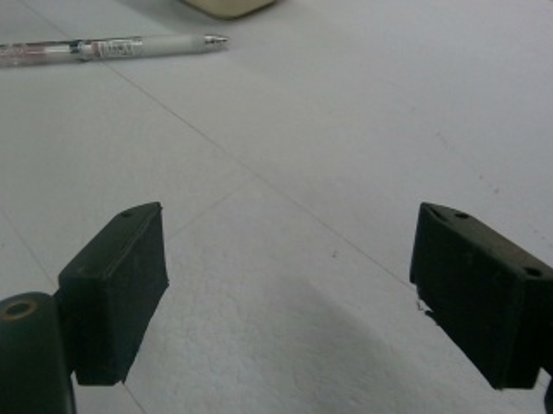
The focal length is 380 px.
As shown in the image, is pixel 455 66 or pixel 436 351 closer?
pixel 436 351

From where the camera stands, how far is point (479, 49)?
0.255 meters

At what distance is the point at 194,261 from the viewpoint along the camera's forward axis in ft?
0.469

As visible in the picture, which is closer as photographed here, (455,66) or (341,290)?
(341,290)

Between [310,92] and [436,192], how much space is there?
0.295 feet

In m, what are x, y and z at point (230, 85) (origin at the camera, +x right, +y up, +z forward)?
(-0.027, 0.071, 0.216)

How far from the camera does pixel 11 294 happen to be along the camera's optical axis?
0.129 meters

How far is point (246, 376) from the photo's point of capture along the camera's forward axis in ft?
0.388

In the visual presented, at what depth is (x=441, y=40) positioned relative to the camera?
0.260 meters

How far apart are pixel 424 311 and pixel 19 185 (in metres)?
0.175

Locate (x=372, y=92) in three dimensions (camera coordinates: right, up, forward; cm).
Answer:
(5.5, 6.6, 21.8)

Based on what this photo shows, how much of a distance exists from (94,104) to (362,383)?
187 millimetres

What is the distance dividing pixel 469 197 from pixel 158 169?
0.141 m

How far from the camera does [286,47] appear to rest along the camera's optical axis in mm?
245

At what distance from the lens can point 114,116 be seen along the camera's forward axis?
19.3 cm

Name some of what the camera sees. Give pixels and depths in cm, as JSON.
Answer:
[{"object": "pen", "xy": [101, 47], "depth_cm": 22.3}]

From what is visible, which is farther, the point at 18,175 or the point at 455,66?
the point at 455,66

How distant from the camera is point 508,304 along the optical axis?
6.9cm
